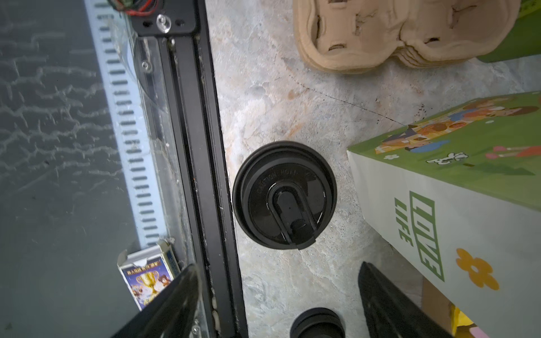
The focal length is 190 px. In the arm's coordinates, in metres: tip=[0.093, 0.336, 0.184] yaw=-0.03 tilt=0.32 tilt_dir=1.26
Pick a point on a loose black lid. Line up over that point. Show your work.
Loose black lid: pixel (317, 323)
Spot straight below the gripper: (269, 222)
Gap right in the picture ≈ 0.077 m
Gap up in the picture ≈ -0.207 m
Picture right, in the arm's axes = (cos(yaw), sin(yaw)) = (cos(-0.03), sin(-0.03)) = (1.000, -0.030)
Picture up, in the arm's axes = (-sin(yaw), cos(yaw)) = (0.030, 1.000)
Move = gap right * picture right + gap up * picture up = 0.077 * (1.000, -0.030) + (-0.207) * (0.030, 1.000) = (0.071, -0.209) m
Goal = tip + move = (0.093, 0.336) + (0.071, -0.209) = (0.164, 0.127) m
Distance to move = sqrt(0.071^2 + (-0.209)^2) = 0.221 m
Lined up to begin with (within 0.02 m)? 0.221 >= 0.02, so no
